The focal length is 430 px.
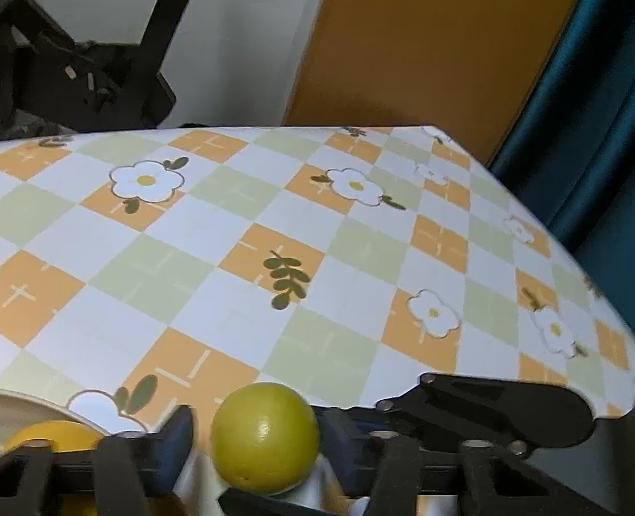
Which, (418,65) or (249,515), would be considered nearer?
(249,515)

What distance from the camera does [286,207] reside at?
1.071 ft

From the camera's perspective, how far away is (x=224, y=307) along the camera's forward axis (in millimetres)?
237

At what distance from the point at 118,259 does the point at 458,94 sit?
0.504 meters

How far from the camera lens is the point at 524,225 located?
460 millimetres

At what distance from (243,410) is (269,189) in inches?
8.71

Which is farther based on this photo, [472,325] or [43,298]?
[472,325]

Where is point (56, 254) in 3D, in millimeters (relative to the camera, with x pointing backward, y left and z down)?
(-223, 155, -6)

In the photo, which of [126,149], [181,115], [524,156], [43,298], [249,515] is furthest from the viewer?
[181,115]

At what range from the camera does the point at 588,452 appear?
0.422 ft

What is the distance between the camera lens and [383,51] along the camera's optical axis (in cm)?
51.3

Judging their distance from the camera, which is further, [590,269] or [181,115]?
[181,115]

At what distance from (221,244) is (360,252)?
102 mm

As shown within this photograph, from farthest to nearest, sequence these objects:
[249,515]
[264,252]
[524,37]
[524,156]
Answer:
[524,156]
[524,37]
[264,252]
[249,515]

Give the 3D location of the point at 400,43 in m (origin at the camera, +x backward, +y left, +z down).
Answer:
(-0.504, -0.115, -0.281)

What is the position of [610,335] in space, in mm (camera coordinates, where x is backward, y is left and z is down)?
(-371, -316, 68)

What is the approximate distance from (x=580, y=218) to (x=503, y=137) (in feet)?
0.540

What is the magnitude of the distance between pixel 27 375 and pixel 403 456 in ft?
0.577

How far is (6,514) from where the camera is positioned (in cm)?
4.9

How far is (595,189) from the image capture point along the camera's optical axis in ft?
1.675

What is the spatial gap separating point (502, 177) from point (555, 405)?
54.5 centimetres

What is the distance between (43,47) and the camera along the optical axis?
0.560 metres

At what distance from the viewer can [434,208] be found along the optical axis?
0.405 m
